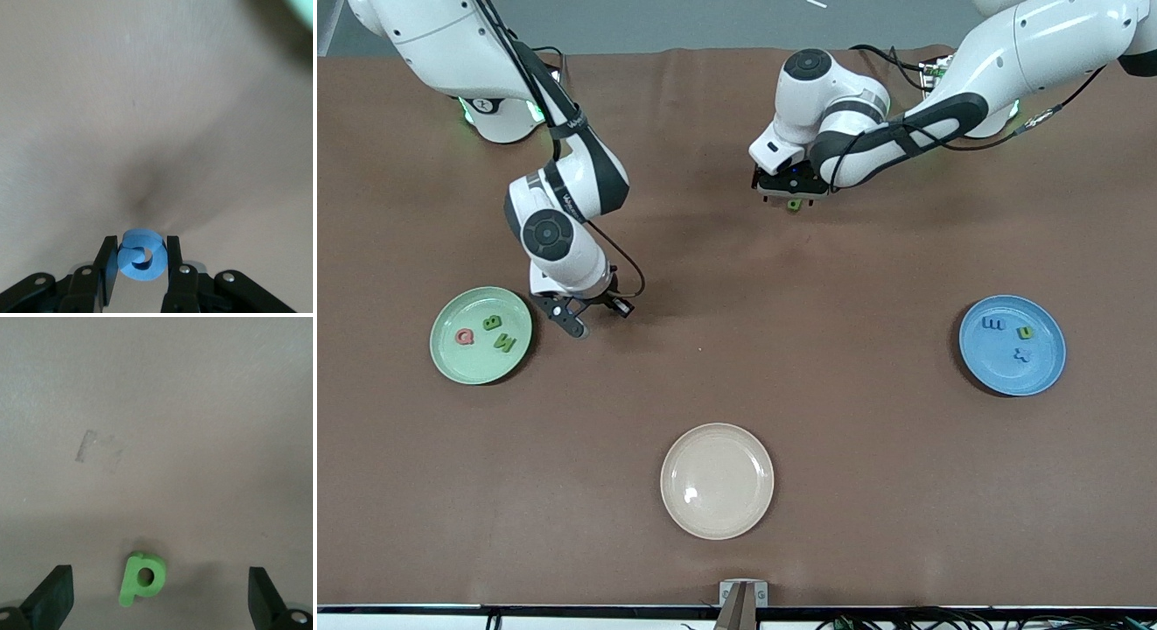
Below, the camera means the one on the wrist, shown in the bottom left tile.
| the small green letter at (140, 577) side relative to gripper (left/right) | Left. |
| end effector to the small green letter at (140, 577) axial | 0.6 inches. |
